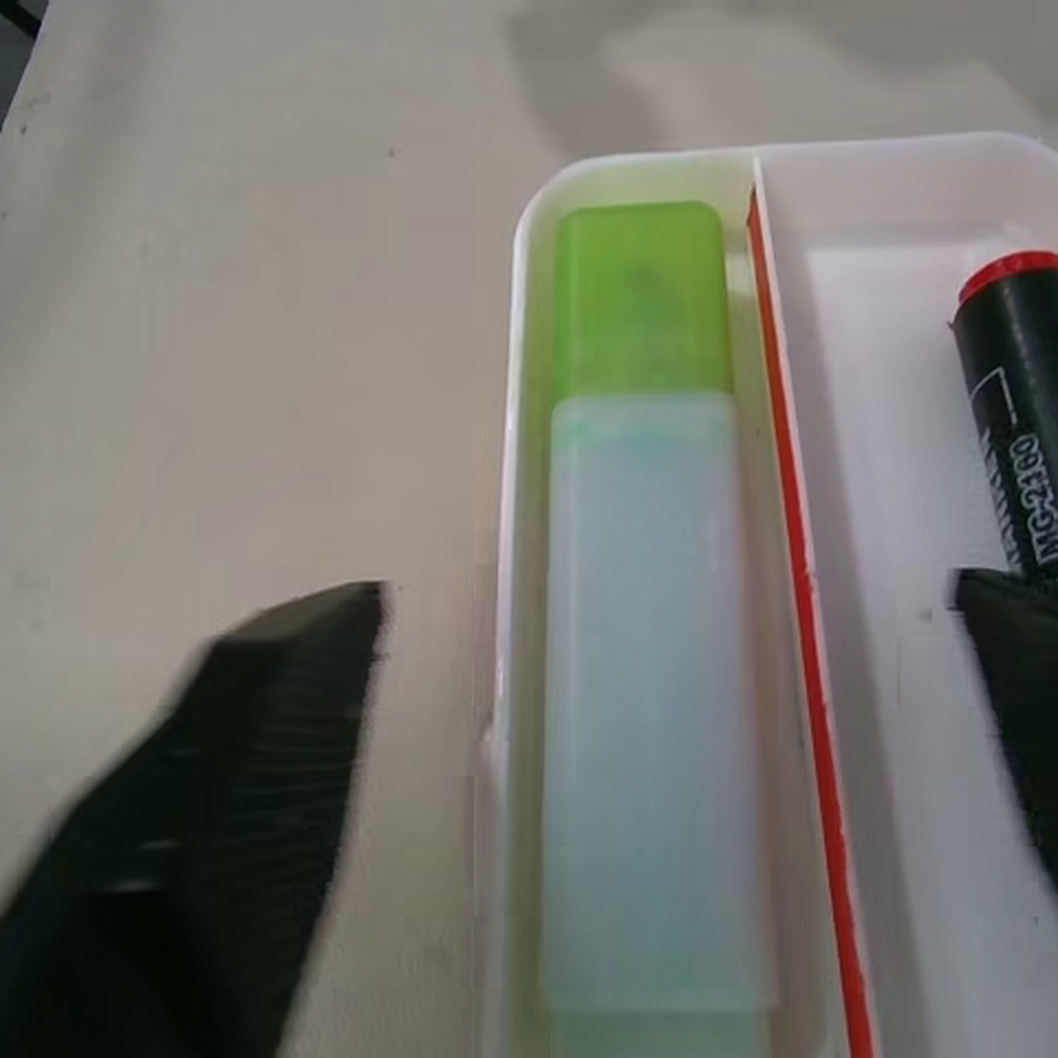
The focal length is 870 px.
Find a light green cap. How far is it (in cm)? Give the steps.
Position in the image: (642, 281)
Opposite edges: (558, 305), (725, 296)
Apparent span = √((725 − 558)² + (305 − 296)²) = 167 px
True span ≈ 2.6 cm
Depth = focal length × true span / apparent span = 870 × 2.6 / 167 = 13.5 cm
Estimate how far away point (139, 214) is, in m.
0.18
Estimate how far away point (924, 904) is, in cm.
11.2
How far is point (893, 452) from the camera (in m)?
0.14
